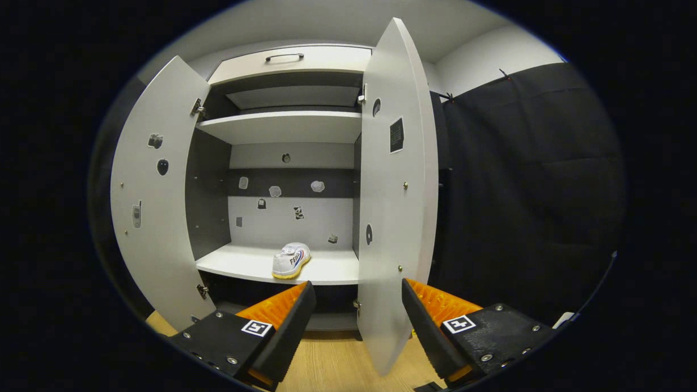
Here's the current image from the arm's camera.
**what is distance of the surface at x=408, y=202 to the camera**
The camera is 6.5 in from the surface at x=408, y=202.

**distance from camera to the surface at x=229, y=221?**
I'd estimate 24.3 in.

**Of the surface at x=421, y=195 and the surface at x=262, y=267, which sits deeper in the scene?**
The surface at x=262, y=267 is deeper.

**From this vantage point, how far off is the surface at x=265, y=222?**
The surface at x=265, y=222 sits about 25.3 in away.

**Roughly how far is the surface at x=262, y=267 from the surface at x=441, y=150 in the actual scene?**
Close to 41.8 in.

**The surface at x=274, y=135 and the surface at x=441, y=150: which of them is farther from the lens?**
The surface at x=441, y=150 is the more distant one.

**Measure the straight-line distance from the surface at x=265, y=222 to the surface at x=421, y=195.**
25.2 in

